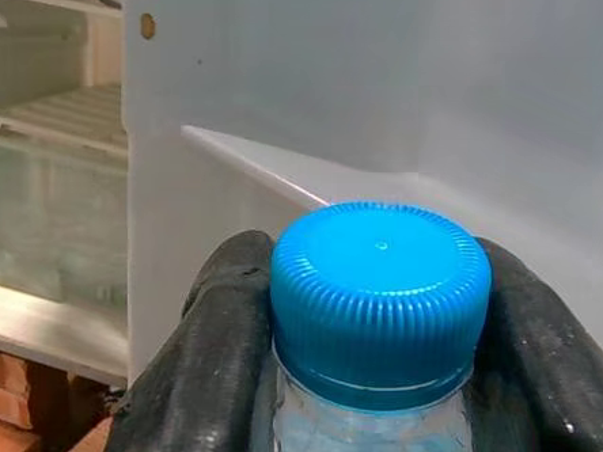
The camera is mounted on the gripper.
Estimate the camera's range to the cap near (380, 285).
Answer: 2.6 in.
For this image, determine the depth of the point at (490, 350).
Answer: 2.8 in.
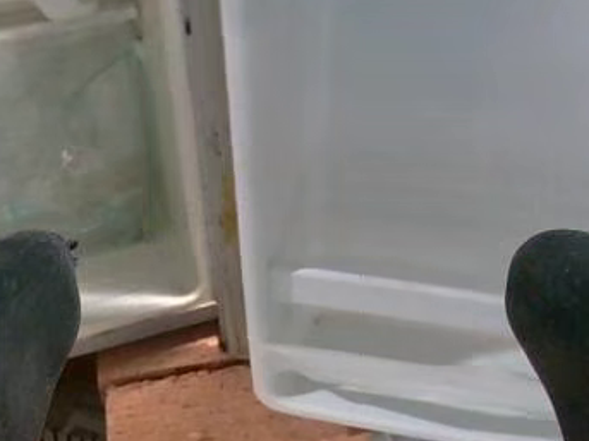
Estimate the camera's range to the point at (158, 290).
Answer: 23.5 in.
For this image, determine the depth of the point at (16, 42).
Answer: 18.9 in.
